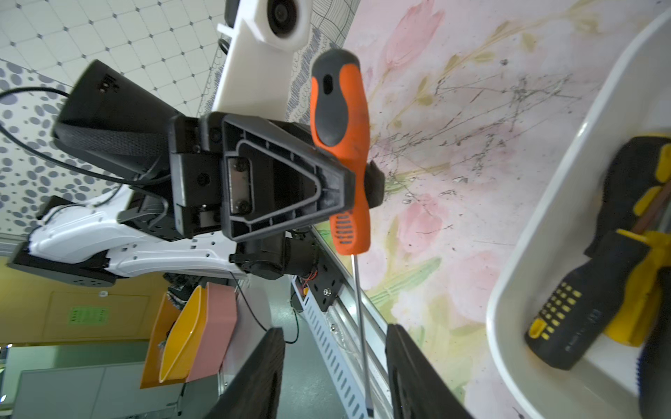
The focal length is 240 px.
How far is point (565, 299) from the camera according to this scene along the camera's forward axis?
0.514 feet

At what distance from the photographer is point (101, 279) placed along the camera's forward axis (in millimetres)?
347

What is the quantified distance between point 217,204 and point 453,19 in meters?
0.40

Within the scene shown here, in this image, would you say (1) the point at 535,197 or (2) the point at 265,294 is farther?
(2) the point at 265,294

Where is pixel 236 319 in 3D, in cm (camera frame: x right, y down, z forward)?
(-28.2, 31.8, 69.6)

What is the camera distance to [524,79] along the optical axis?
242 mm

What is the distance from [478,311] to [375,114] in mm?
327

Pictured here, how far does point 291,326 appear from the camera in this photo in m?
0.48

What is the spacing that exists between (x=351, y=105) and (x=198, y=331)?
759 millimetres

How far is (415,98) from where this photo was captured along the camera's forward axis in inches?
14.09

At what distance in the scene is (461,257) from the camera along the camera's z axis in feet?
0.83

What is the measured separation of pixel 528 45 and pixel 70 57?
73.0 centimetres

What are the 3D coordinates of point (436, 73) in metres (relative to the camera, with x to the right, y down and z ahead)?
(0.150, -0.175, 0.337)

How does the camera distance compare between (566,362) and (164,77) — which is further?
(164,77)

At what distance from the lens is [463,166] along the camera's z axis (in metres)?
0.27

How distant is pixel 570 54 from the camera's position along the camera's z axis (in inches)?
8.51

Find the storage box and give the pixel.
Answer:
(552, 217)

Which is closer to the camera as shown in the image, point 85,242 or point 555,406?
point 555,406
